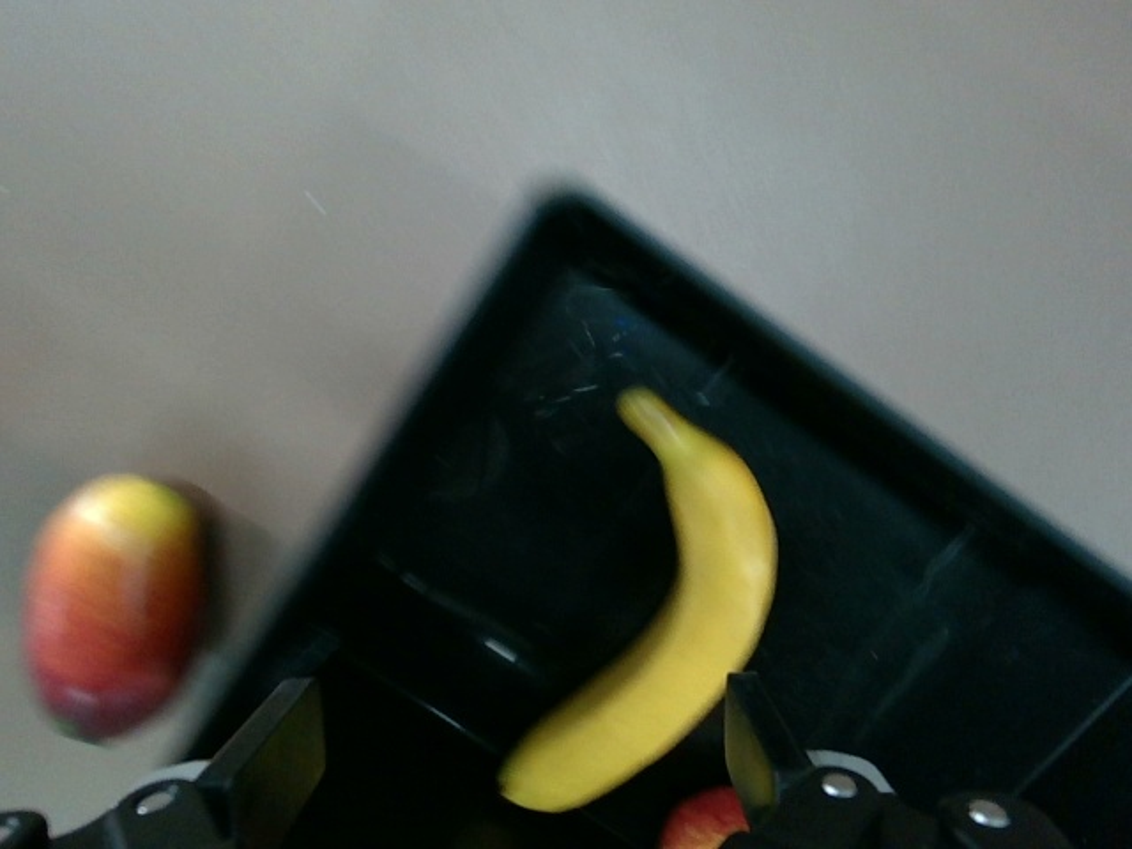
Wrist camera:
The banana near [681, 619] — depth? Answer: The camera is 27.5 centimeters from the banana near [681, 619].
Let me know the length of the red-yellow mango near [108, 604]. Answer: Best guess, 11.5 centimeters.
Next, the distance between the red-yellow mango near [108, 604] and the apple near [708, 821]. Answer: Looks like 27.5 centimeters.
